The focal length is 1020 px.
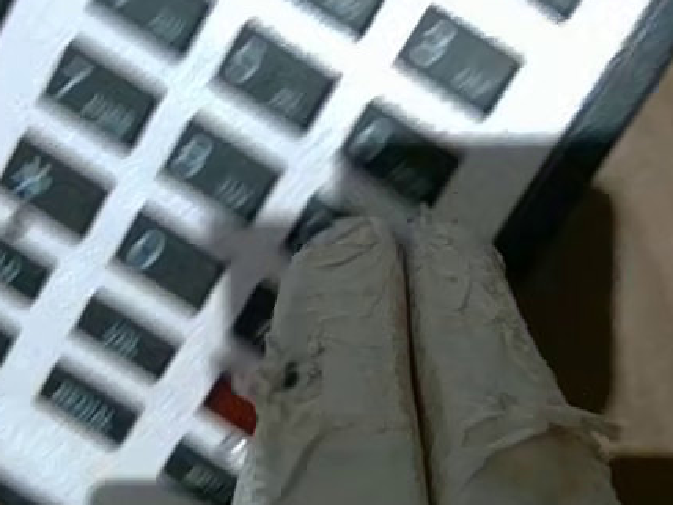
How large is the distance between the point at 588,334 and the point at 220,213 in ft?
0.25

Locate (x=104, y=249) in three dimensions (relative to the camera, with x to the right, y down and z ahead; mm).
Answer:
(-34, 0, 147)

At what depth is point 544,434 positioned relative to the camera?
0.09m

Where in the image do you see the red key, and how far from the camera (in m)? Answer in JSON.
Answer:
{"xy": [231, 405], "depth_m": 0.151}

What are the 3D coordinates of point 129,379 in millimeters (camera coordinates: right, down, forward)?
(-31, 19, 151)

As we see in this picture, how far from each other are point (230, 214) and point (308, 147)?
1.5cm

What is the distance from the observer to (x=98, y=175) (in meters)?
0.14

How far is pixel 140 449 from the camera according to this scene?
0.15 meters

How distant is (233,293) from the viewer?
148 mm

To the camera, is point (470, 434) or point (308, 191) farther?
point (308, 191)

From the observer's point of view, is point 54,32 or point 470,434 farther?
point 54,32

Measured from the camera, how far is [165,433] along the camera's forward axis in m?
0.15

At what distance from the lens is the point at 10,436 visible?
0.507ft

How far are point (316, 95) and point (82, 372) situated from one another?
5.4cm

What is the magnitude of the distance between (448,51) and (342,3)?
0.02 metres

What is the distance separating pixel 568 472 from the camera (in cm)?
8.6

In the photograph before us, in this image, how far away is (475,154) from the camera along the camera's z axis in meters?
0.14
